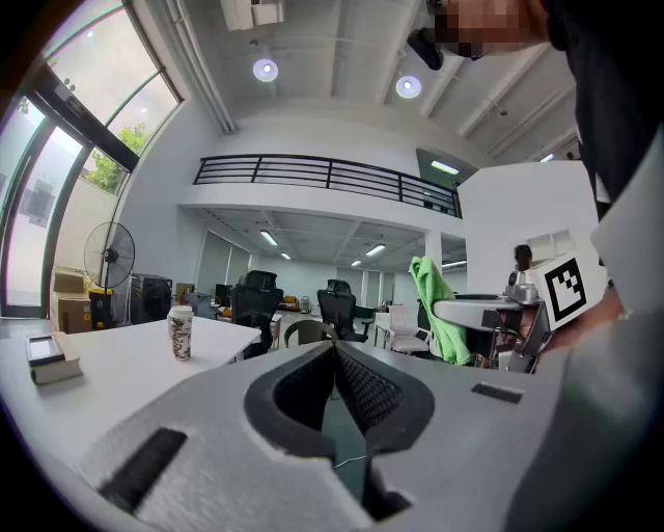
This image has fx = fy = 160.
(1) Tell me if the point at [473, 241] is beyond 1 m from the camera. Write 1 for yes and 0 for no.
Solution: 1
(2) Any idea how far the point at [278, 125] is from the point at [251, 173]? Report lengths in m.
Solution: 1.60 m
(3) Depth comparison between the point at [329, 335] and the point at [278, 125]: which is farther?
Solution: the point at [278, 125]
